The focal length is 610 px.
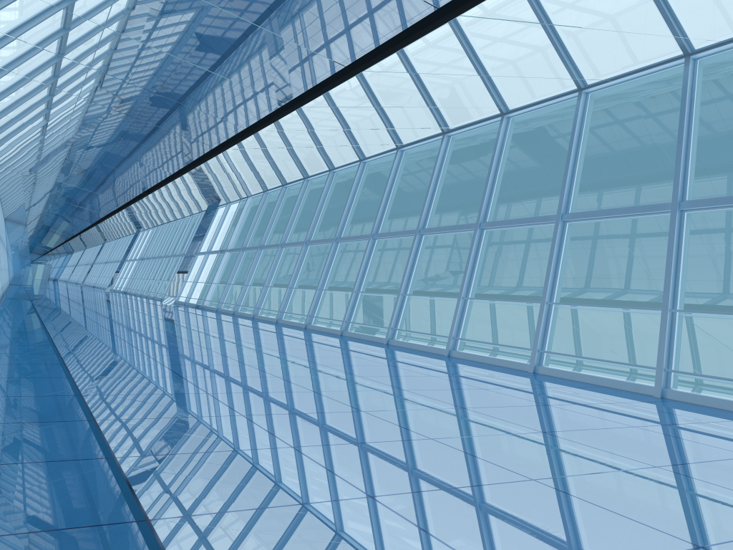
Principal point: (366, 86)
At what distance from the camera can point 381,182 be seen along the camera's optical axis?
42.1 metres

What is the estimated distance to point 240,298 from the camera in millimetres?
20443

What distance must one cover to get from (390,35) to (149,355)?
505cm

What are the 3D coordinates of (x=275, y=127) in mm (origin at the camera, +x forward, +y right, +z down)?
(10822, -1630, 746)

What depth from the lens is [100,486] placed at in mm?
2738

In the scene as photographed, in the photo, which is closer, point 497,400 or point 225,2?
point 497,400

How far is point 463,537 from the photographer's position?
95.3 inches

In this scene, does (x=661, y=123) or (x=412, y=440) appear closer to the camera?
(x=412, y=440)

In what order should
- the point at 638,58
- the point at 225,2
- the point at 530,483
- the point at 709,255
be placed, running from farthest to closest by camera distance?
the point at 709,255 → the point at 638,58 → the point at 225,2 → the point at 530,483

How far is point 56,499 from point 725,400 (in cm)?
640

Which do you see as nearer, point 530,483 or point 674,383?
point 530,483

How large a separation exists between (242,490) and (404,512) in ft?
2.48

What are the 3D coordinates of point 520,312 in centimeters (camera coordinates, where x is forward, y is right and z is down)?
(4627, 1178, 1729)

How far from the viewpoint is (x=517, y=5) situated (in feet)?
19.4

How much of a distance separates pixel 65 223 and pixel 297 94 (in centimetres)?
3266

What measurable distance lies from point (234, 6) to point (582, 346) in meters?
50.6

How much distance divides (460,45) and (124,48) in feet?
16.0

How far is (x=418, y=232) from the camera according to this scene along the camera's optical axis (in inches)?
504

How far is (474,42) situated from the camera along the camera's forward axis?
6967 mm

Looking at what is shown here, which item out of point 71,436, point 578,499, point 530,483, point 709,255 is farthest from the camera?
point 709,255

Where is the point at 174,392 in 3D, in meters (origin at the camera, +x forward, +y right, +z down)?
(5.21, -1.65, 2.63)

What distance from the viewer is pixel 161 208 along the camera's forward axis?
26.7 metres

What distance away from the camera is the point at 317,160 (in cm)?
1595
